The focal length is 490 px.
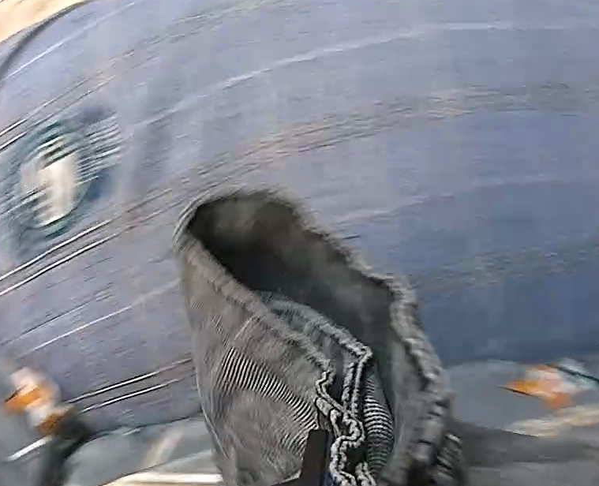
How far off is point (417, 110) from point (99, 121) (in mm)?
291

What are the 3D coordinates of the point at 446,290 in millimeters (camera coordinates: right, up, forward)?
(125, -39, 399)

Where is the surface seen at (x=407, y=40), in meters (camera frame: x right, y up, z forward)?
(0.090, 0.184, 0.401)

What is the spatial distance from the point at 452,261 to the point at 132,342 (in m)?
0.294

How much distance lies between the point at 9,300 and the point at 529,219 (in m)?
0.506

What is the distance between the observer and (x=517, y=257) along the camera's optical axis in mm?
392

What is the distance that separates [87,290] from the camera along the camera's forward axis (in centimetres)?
42.6

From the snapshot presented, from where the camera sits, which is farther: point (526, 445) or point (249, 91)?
point (249, 91)

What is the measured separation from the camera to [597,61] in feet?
1.250

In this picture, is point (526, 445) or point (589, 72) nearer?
point (526, 445)

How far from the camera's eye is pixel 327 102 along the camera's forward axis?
40.7cm

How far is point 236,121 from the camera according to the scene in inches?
16.32

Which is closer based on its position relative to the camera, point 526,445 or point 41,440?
point 526,445

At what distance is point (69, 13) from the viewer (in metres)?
0.440

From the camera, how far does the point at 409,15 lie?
1.316ft

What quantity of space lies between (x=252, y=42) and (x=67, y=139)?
197mm

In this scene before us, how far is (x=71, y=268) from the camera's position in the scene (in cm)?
42.8
